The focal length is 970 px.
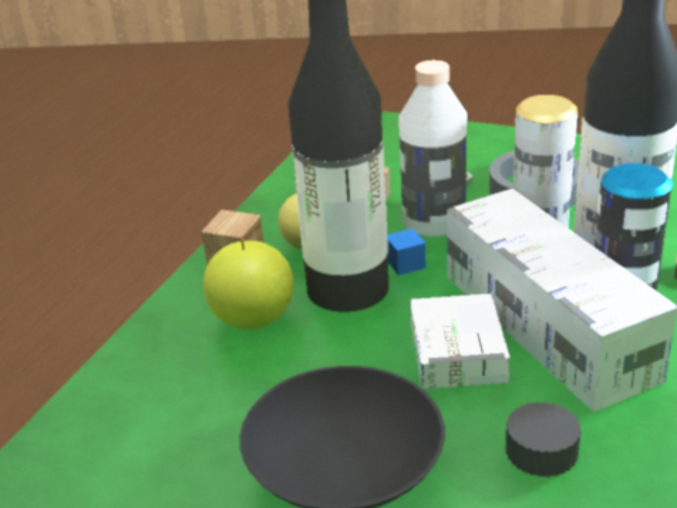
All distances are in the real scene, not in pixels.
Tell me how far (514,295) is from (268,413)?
224 millimetres

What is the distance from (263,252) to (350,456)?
0.20m

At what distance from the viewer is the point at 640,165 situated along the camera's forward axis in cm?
77.2

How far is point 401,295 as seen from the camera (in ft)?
2.88

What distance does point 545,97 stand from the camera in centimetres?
89.2

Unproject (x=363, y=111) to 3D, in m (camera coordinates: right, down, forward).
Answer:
(0.019, -0.112, 0.765)

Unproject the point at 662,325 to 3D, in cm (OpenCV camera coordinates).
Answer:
(23.8, 5.2, 71.8)

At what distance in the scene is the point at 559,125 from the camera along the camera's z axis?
33.88 inches

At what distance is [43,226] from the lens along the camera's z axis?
2.59 meters

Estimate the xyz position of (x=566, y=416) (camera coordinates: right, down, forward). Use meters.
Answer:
(0.163, 0.116, 0.696)

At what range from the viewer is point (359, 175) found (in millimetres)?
790

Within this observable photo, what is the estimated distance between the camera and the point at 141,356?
0.82 meters

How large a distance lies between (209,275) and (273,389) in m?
0.14

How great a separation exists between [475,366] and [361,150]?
19.4cm

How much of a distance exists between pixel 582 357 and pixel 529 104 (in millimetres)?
264

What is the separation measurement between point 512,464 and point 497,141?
514 mm

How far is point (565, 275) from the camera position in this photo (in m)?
0.76

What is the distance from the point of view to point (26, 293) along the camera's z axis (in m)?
2.33
